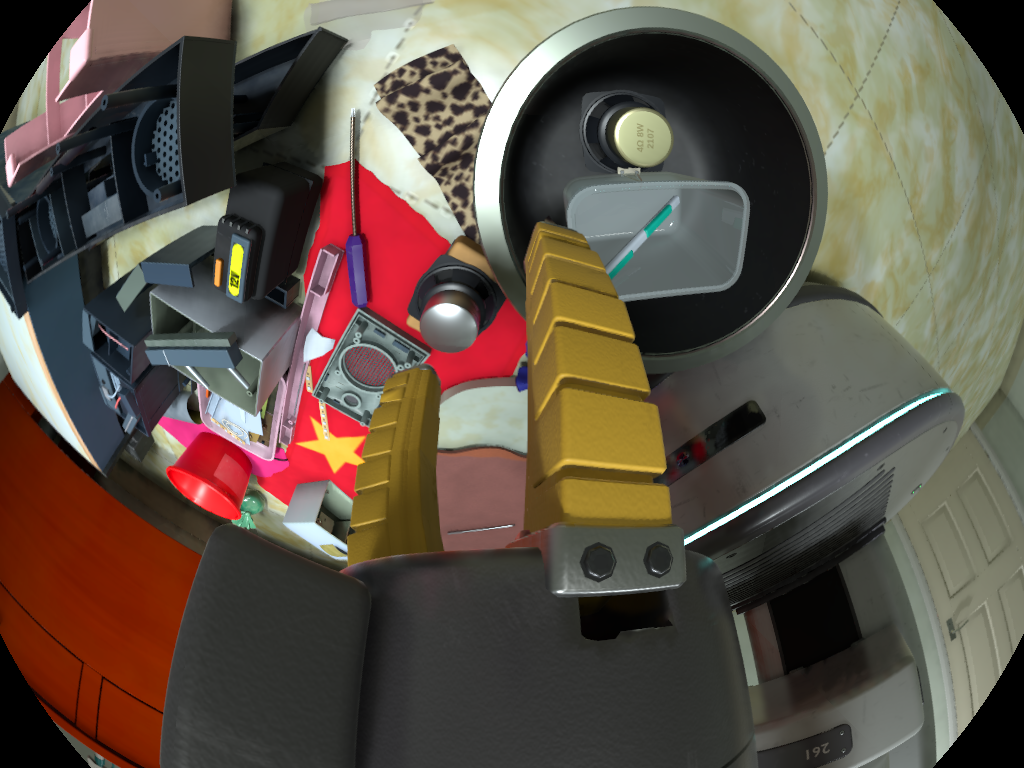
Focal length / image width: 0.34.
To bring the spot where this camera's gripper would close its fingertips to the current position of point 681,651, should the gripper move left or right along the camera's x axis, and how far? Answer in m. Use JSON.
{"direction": "right", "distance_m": 0.019}

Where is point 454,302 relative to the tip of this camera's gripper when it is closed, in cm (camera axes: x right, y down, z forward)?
(-4.5, -5.1, 11.1)

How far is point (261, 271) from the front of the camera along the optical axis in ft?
0.728

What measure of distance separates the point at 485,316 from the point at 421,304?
0.183ft

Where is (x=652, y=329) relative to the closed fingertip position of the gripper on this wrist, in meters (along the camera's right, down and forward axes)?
(0.106, -0.032, 0.106)

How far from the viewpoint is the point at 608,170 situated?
0.803 ft

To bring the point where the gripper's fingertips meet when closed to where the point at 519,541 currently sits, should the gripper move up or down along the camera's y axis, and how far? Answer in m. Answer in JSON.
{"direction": "down", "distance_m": 0.034}

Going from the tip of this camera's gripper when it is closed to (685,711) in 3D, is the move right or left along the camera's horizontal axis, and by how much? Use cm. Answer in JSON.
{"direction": "right", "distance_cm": 1.8}

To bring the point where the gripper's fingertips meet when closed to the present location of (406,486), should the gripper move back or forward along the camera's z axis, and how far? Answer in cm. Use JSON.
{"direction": "back", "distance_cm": 4.4}

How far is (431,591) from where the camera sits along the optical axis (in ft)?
0.117

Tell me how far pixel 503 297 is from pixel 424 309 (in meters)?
0.073

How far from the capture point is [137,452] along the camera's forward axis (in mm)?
438

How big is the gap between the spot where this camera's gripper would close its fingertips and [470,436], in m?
0.320

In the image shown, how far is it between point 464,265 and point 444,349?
73 millimetres

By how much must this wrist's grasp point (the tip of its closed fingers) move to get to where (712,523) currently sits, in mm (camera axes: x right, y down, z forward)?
(134, 105, 52)

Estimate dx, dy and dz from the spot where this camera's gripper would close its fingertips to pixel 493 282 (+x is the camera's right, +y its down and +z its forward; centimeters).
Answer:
(-1.8, -7.7, 14.7)

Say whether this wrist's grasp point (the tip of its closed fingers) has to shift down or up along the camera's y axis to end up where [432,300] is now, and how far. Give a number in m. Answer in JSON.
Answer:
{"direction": "up", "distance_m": 0.056}

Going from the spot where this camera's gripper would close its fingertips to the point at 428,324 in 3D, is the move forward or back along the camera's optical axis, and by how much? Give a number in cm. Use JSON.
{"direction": "forward", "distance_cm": 12.0}

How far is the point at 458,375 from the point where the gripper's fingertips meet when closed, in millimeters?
263

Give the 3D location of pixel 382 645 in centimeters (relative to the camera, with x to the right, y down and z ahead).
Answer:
(-1.6, 3.2, 3.1)
